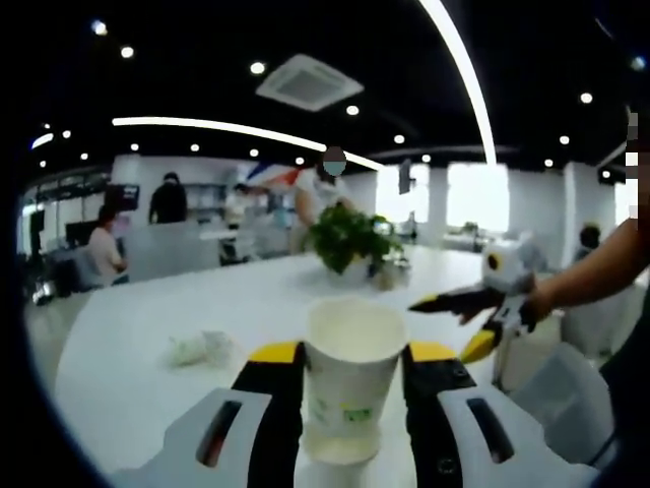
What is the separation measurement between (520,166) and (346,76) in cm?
453.6

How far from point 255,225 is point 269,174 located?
328.9 centimetres

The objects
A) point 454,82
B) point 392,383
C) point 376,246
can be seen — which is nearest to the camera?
point 392,383

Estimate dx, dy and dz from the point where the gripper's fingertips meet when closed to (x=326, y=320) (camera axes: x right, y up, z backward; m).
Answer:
(-0.008, 0.014, 0.016)

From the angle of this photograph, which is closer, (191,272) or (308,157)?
(191,272)

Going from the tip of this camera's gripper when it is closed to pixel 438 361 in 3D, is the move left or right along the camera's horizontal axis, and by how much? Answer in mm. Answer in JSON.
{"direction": "right", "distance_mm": 42}

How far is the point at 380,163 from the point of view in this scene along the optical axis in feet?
19.391

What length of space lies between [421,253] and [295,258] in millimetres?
937

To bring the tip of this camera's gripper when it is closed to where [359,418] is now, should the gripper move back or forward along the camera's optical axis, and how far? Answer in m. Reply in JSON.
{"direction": "back", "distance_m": 0.028}

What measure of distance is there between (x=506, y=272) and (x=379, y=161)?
6279 millimetres

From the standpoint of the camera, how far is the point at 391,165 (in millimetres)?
5789

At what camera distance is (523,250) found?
226mm

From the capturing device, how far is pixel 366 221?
81.3 cm

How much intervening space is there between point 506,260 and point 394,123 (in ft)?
13.951

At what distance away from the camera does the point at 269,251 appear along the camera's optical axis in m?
2.827

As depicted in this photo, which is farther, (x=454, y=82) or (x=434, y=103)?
(x=434, y=103)

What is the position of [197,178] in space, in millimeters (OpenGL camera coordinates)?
(-3418, 1635, -3885)

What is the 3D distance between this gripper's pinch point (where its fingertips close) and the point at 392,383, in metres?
0.276

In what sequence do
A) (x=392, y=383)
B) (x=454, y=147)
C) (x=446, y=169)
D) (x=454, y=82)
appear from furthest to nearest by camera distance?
(x=446, y=169), (x=454, y=147), (x=454, y=82), (x=392, y=383)

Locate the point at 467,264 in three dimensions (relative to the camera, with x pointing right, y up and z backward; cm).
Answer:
(76.5, -9.4, -122.1)

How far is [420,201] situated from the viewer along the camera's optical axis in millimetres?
5384

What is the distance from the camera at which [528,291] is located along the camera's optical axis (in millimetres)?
222

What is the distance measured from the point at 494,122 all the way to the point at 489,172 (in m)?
1.737

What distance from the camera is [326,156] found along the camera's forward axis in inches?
61.88

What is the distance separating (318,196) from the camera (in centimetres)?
159.4

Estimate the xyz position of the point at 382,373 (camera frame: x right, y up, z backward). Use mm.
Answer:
(16, -56, -86)

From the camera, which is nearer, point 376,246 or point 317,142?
point 376,246
